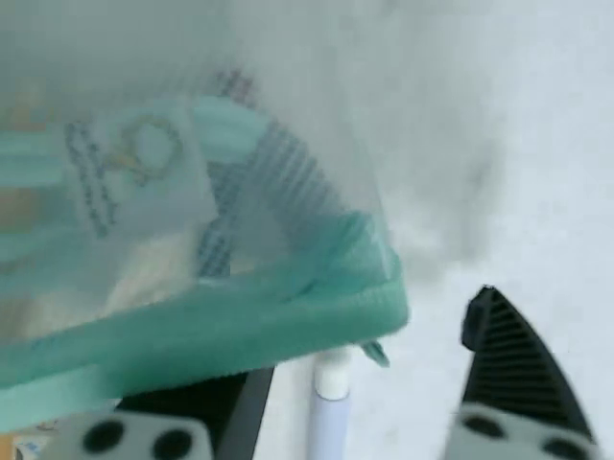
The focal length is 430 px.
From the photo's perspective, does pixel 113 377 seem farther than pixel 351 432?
No

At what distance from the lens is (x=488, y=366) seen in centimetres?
10.3

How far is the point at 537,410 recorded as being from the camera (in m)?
0.088

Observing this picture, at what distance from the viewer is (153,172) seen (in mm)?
120

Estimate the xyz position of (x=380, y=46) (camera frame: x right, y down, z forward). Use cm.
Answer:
(1.6, -4.7, 11.0)

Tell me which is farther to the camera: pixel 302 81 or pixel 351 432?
pixel 351 432

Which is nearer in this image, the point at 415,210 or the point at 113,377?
the point at 113,377

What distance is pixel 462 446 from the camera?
7.7cm

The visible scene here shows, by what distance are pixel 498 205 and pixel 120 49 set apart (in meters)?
0.112

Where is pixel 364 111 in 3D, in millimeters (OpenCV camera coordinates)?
(12, -32, 115)

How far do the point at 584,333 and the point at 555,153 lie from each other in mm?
66

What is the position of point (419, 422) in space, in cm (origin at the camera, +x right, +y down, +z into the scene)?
(3.6, 6.8, 15.5)

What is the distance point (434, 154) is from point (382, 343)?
0.063 meters

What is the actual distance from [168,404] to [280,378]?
2.07 inches

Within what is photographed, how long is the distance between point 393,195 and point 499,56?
45mm

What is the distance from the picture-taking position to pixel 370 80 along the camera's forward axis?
0.113 metres

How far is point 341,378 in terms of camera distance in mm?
144

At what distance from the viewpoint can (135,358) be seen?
0.094m

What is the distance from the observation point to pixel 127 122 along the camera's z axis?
119 mm

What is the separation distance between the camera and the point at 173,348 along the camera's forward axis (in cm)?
9.5

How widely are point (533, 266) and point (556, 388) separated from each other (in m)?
0.052
